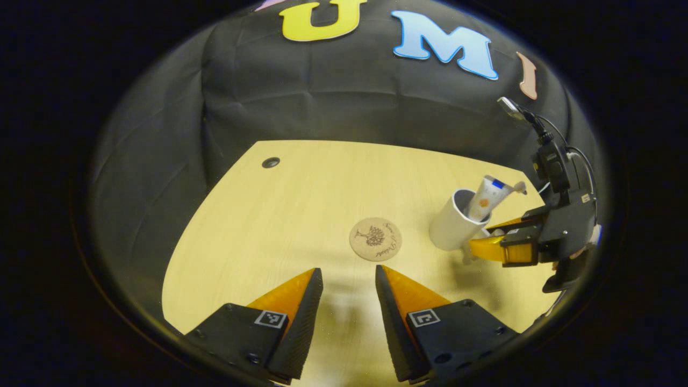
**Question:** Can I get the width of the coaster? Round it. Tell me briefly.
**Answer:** Approximately 0.10 meters.

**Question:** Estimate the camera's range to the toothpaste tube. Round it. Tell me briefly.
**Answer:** Around 0.19 meters.

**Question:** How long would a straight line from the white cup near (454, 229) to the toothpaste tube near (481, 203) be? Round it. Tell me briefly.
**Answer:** The distance is about 0.07 meters.

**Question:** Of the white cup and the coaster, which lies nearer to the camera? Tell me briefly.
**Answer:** It looks like the white cup is nearer.

